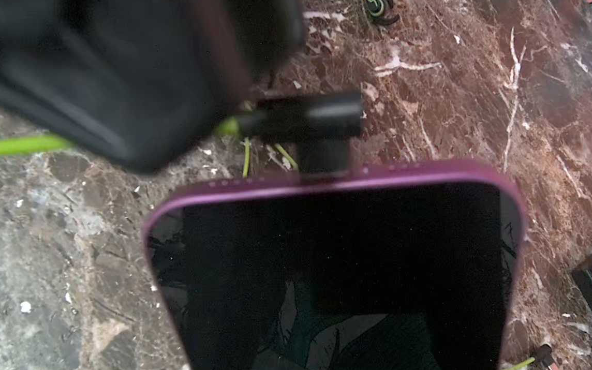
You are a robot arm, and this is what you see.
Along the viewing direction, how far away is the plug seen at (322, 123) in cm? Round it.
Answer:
5
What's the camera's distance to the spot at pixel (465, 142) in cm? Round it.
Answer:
28
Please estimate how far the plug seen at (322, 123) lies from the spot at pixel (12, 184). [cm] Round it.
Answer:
20
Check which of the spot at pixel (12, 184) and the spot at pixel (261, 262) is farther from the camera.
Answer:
spot at pixel (12, 184)
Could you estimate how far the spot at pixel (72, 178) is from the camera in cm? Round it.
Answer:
20
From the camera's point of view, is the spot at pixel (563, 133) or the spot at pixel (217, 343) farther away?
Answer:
spot at pixel (563, 133)
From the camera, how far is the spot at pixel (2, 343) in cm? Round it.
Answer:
17
